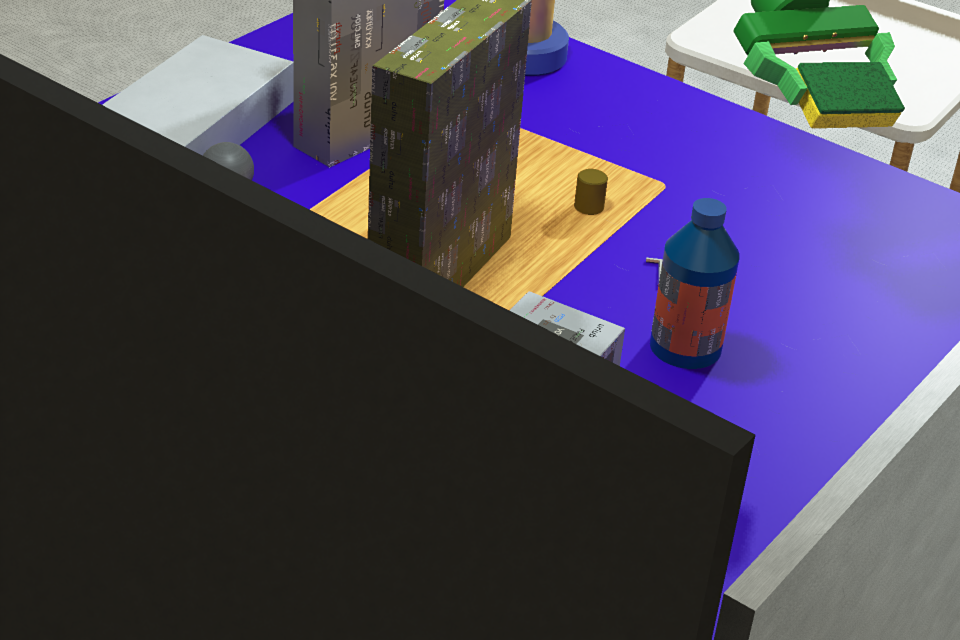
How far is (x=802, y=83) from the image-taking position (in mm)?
1500

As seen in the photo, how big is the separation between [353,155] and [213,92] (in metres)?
0.166

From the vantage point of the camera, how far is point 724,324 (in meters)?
1.520

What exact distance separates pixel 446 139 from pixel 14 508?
1.612 ft

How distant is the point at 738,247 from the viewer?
1.703 m

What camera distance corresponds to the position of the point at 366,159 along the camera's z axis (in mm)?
1797

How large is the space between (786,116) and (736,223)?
1.648 metres

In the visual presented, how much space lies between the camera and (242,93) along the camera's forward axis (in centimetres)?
179.2

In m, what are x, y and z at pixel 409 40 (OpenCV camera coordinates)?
(-0.062, -0.246, 1.447)

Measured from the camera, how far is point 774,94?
2464 millimetres

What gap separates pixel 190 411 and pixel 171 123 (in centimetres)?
77.0

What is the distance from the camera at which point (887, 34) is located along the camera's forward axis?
1573mm

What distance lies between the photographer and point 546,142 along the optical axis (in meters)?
1.849

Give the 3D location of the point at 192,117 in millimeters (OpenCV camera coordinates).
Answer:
(-305, -215, 1744)

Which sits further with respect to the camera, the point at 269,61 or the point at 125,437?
the point at 269,61

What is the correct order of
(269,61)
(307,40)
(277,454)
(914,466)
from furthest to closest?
(269,61) → (307,40) → (914,466) → (277,454)

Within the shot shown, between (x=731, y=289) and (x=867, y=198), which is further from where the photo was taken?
(x=867, y=198)
